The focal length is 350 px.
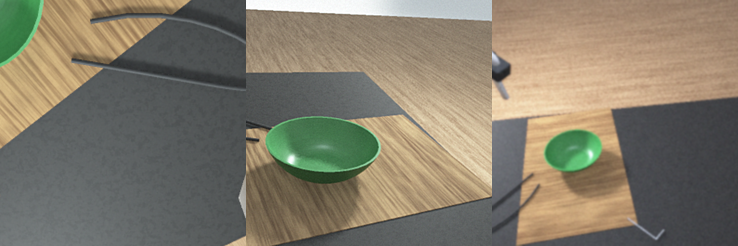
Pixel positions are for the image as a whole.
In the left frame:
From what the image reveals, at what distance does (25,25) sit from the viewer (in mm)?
327

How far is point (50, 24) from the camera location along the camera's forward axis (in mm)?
351

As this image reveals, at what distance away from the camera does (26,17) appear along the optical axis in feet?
1.07

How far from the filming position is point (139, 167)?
16.30 inches

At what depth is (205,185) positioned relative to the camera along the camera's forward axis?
1.386 feet

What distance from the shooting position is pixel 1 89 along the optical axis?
37.7 cm
